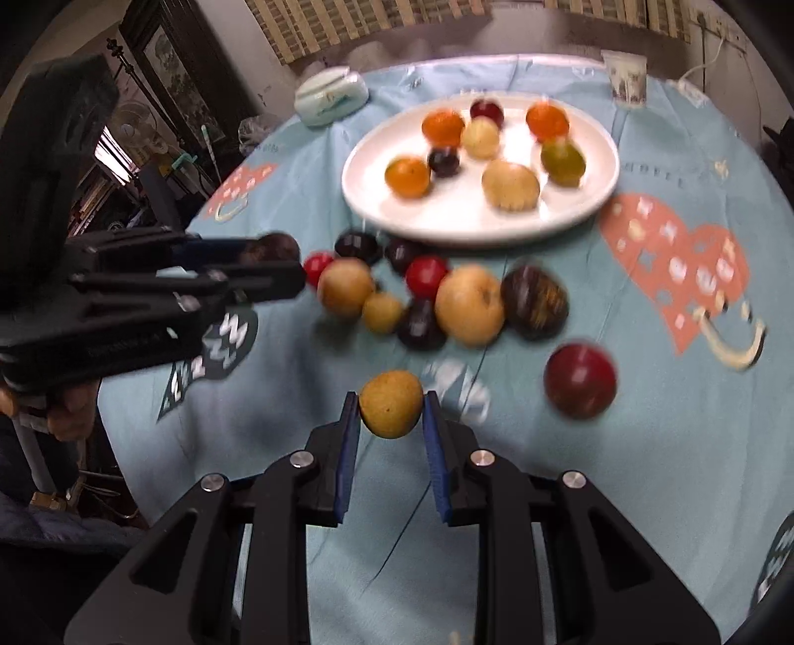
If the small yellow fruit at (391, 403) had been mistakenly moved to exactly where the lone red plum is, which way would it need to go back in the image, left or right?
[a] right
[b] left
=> [b]
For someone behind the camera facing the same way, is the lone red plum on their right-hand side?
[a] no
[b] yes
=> [b]
